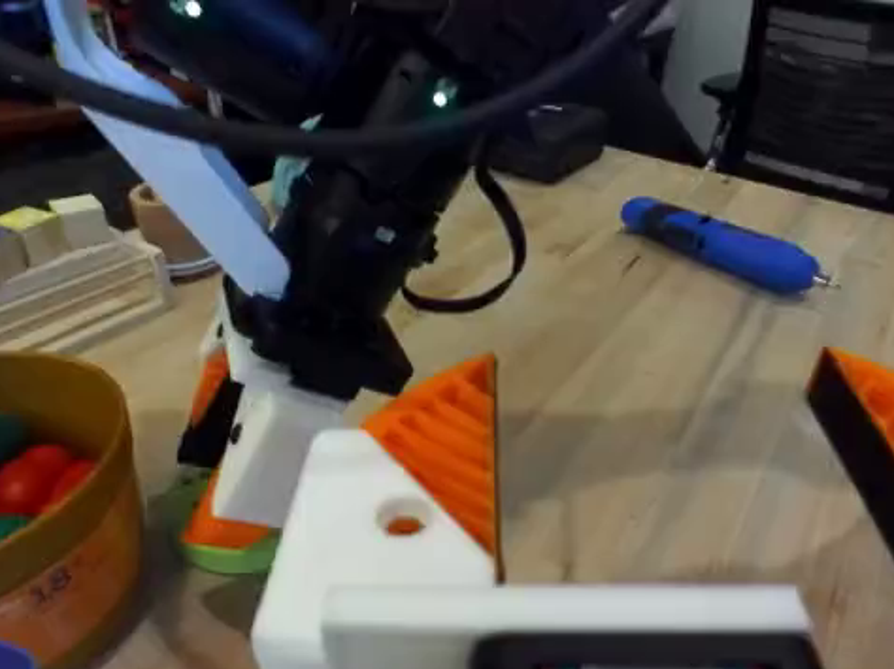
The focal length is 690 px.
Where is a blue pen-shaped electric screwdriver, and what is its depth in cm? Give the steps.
Location: (751, 255)
Opposite edges: (623, 214), (830, 283)
Size in the image = √((830 - 623)² + (283 - 214)²) = 218 px
True size ≈ 21.3 cm
Depth = focal length · true size / size in the image = 690 · 21.3 / 218 = 67.4 cm
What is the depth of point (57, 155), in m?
2.953
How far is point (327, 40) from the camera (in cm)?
24.2
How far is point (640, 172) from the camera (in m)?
0.910
